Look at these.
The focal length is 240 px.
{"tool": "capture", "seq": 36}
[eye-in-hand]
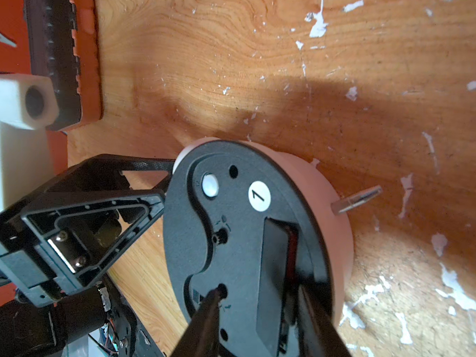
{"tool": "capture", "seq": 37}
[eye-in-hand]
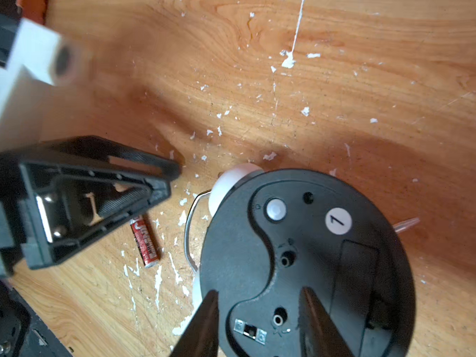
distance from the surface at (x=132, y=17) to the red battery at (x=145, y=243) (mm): 233
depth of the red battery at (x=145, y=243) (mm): 236
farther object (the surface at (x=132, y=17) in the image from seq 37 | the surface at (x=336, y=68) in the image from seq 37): surface at (x=132, y=17) in the image from seq 37
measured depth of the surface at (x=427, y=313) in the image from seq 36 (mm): 109
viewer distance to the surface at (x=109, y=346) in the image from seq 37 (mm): 264
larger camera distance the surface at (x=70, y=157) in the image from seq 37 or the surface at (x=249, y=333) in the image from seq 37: surface at (x=70, y=157) in the image from seq 37
